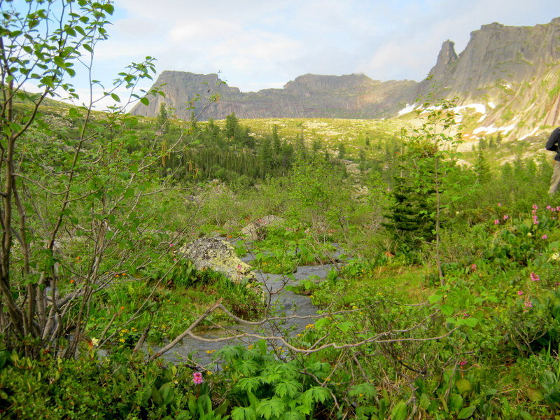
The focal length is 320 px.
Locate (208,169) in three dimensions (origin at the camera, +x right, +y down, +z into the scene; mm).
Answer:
(-8978, -5174, 40781)

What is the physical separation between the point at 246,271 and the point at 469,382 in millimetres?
4622

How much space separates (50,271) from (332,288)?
359 centimetres

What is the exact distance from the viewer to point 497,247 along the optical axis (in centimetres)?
621

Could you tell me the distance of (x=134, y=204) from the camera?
3150 mm

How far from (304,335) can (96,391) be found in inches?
89.2

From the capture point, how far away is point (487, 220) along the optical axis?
27.6 ft

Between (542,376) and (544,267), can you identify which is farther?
(544,267)

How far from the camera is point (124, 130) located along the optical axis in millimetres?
2855

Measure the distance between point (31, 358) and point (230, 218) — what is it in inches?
571

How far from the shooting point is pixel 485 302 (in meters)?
4.91

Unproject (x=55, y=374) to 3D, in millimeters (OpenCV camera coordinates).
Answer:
(-1412, 1033, 2031)

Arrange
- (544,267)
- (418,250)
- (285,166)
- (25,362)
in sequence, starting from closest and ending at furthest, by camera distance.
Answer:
(25,362), (544,267), (418,250), (285,166)

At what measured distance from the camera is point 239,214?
669 inches

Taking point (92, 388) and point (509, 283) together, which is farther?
point (509, 283)

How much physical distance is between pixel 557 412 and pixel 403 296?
12.0ft

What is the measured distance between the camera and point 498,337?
312 centimetres

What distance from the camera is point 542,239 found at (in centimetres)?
601

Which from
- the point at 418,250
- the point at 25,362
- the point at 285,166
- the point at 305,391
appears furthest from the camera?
the point at 285,166

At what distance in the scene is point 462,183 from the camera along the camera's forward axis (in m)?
7.46

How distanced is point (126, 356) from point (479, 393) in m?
2.92

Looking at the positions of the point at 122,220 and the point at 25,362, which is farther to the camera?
the point at 122,220

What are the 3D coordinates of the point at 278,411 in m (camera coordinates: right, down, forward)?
(-0.01, 1.36, 2.17)
